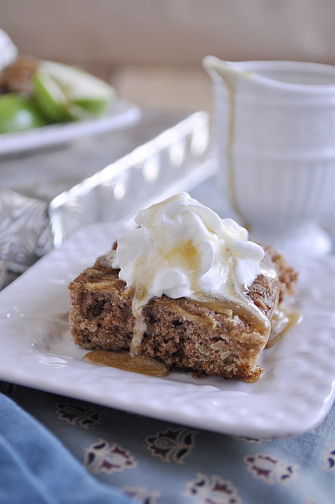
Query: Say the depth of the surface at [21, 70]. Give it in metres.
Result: 0.541 m
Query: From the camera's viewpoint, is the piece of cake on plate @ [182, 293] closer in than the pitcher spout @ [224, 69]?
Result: yes
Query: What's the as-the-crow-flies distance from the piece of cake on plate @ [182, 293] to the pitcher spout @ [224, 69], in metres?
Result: 0.146 m
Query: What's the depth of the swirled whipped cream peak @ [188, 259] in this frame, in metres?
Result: 0.299 m
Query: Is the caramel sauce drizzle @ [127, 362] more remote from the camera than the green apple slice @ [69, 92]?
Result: no
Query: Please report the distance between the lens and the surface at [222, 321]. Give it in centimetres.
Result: 29.1 cm
